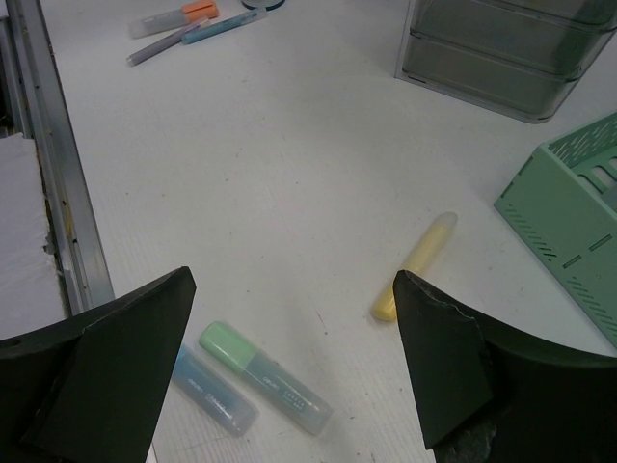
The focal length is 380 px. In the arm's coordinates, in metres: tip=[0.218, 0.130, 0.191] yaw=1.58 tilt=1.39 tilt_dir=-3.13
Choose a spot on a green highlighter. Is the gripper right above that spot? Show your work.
Green highlighter: at (290, 395)
Spot straight below the gripper: (301, 363)
Error right in the image ≈ -0.008 m
Error up in the image ≈ -0.025 m
Image right, in the arm's axes = (cos(yaw), sin(yaw)) = (cos(1.58), sin(1.58)) = (-0.009, 1.000)
Image up, in the arm's axes = (-sin(yaw), cos(yaw)) = (-1.000, -0.009)
Move = error right × image right + error up × image up = -0.008 × (-0.009, 1.000) + (-0.025) × (-1.000, -0.009) = (0.025, -0.008) m
New position = tip + move = (0.218, 0.130) + (0.025, -0.008) = (0.243, 0.122) m
Distance to move = √(0.025² + (-0.008)²) = 0.026 m
Lined up (within 0.02 m)? 0.026 ≥ 0.02, so no
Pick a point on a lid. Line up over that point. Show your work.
Lid: at (219, 338)
Spot straight below the gripper: (301, 363)
Error right in the image ≈ -0.067 m
Error up in the image ≈ 0.019 m
Image right, in the arm's axes = (cos(yaw), sin(yaw)) = (cos(1.58), sin(1.58)) = (-0.009, 1.000)
Image up, in the arm's axes = (-sin(yaw), cos(yaw)) = (-1.000, -0.009)
Move = error right × image right + error up × image up = -0.067 × (-0.009, 1.000) + 0.019 × (-1.000, -0.009) = (-0.018, -0.067) m
New position = tip + move = (0.218, 0.130) + (-0.018, -0.067) = (0.200, 0.063) m
Distance to move = √((-0.018)² + (-0.067)²) = 0.069 m
Lined up to begin with (within 0.02 m)? 0.069 ≥ 0.02, so no
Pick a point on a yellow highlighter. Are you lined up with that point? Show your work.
Yellow highlighter: at (440, 231)
Spot straight below the gripper: (301, 363)
Error right in the image ≈ 0.125 m
Error up in the image ≈ 0.116 m
Image right, in the arm's axes = (cos(yaw), sin(yaw)) = (cos(1.58), sin(1.58)) = (-0.009, 1.000)
Image up, in the arm's axes = (-sin(yaw), cos(yaw)) = (-1.000, -0.009)
Move = error right × image right + error up × image up = 0.125 × (-0.009, 1.000) + 0.116 × (-1.000, -0.009) = (-0.117, 0.124) m
New position = tip + move = (0.218, 0.130) + (-0.117, 0.124) = (0.101, 0.254) m
Distance to move = √((-0.117)² + 0.124²) = 0.170 m
Lined up (within 0.02 m)? 0.170 ≥ 0.02, so no
